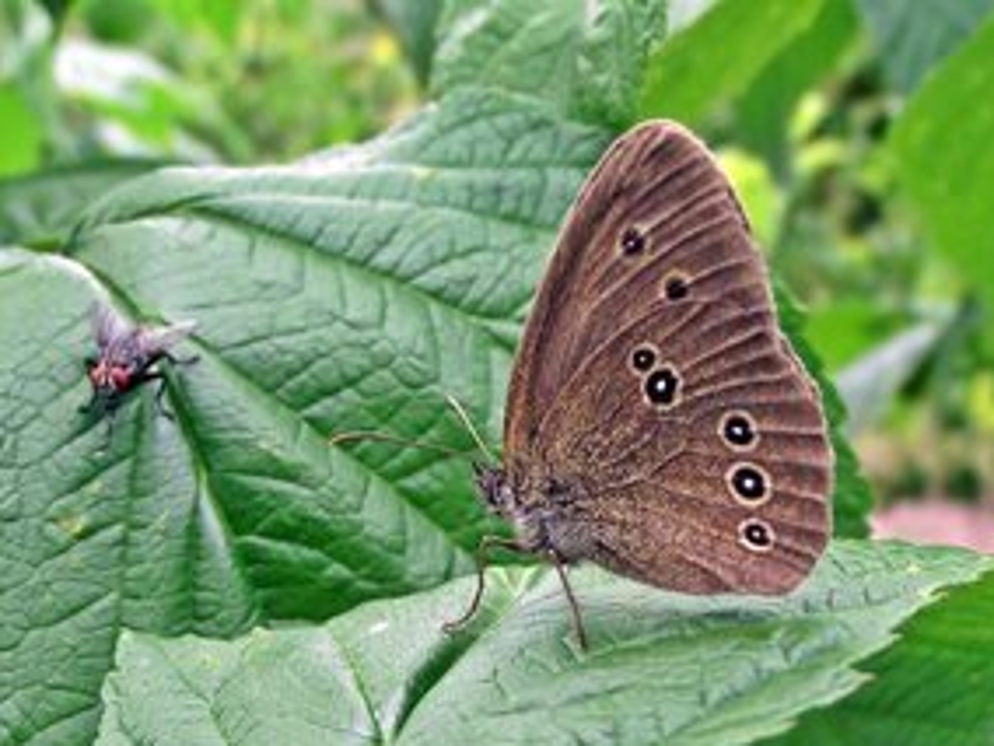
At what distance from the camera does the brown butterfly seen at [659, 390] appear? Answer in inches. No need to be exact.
6
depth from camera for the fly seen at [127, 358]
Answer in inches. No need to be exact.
7
